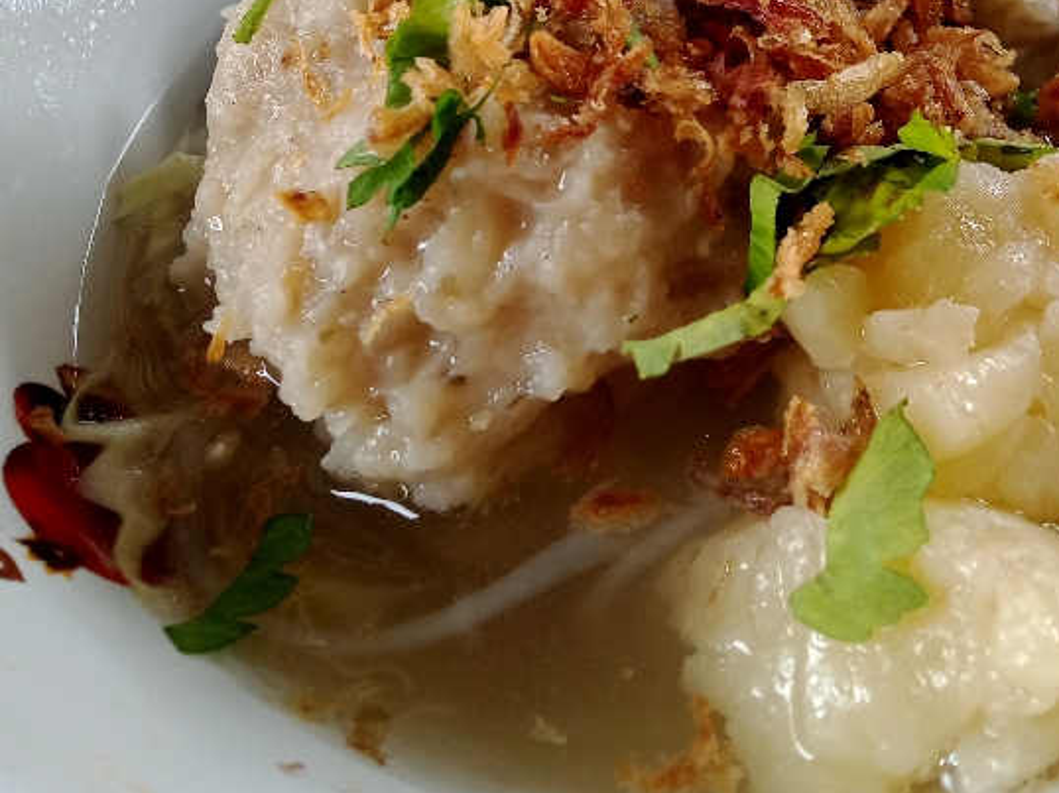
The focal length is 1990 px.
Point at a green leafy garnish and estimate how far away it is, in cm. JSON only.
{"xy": [872, 538], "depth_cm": 21.0}
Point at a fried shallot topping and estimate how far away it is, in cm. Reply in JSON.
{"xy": [705, 10], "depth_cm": 24.2}
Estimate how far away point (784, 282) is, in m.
0.217
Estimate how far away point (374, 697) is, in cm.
22.7
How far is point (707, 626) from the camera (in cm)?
22.6
